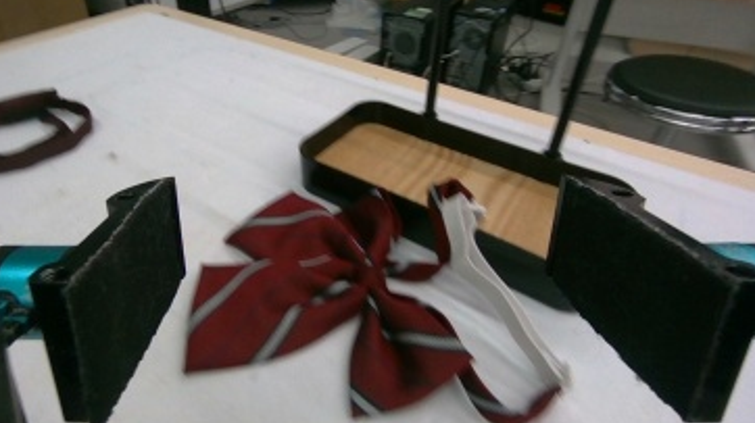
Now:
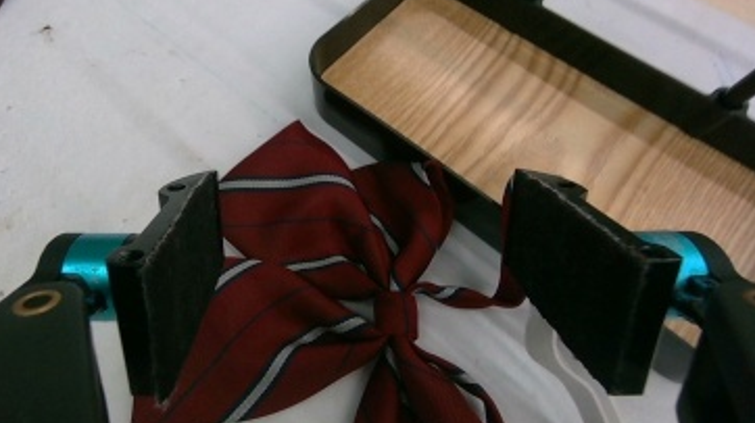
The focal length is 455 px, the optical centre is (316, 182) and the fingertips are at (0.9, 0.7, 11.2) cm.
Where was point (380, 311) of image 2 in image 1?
[360, 275]
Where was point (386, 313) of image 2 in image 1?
[364, 276]
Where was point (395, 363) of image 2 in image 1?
[375, 304]
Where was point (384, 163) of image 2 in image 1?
[352, 202]
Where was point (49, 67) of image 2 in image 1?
[114, 175]
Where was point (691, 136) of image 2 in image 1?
[543, 182]
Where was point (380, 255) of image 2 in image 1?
[356, 248]
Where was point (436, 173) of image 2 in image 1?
[385, 194]
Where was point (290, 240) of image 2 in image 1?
[293, 250]
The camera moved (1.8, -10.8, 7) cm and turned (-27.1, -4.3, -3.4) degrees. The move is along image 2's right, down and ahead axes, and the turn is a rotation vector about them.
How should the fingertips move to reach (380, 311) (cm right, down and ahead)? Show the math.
In image 1: (360, 275)
Lens distortion: small
With the camera's turn undone = (360, 275) rotated by (27.1, 4.3, 3.4) degrees = (397, 59)
Shift in y = 59 - 311 = -252 px
Pixels from centre = 59 - 182 = -123 px
Depth = (focal length × move down - pixels from centre × move ahead) / shift = (455 × (-10.8) - (-123) × 7) / (-252) = (-4914 - (-861)) / (-252) = -4053 / (-252) = 16.1 cm
Right of the camera = (x - centre x) × depth / focal length = (380 - 316) × 16.1 / 455 = 2.3 cm
Down from the camera = (y - centre y) × depth / focal length = (311 - 182) × 16.1 / 455 = 4.6 cm
From the fingertips = (right, down, depth) - fingertips = (2.3, 4.6, 16.1) - (0.9, 0.7, 11.2) = (1.4, 3.9, 4.9) cm
Would closing now pinch that exact spot? no
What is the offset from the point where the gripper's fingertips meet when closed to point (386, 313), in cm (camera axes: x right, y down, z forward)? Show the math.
In image 1: (364, 276)
Lens distortion: small
With the camera's turn undone = (364, 276) rotated by (27.1, 4.3, 3.4) degrees = (401, 60)
Shift in y = 60 - 313 = -253 px
Pixels from centre = 60 - 182 = -122 px
Depth = (focal length × move down - pixels from centre × move ahead) / shift = (455 × (-10.8) - (-122) × 7) / (-253) = (-4914 - (-854)) / (-253) = -4060 / (-253) = 16.0 cm
Right of the camera = (x - centre x) × depth / focal length = (386 - 316) × 16.0 / 455 = 2.5 cm
Down from the camera = (y - centre y) × depth / focal length = (313 - 182) × 16.0 / 455 = 4.6 cm
From the fingertips = (right, down, depth) - fingertips = (2.5, 4.6, 16.0) - (0.9, 0.7, 11.2) = (1.6, 3.9, 4.8) cm
Would closing now pinch that exact spot? no
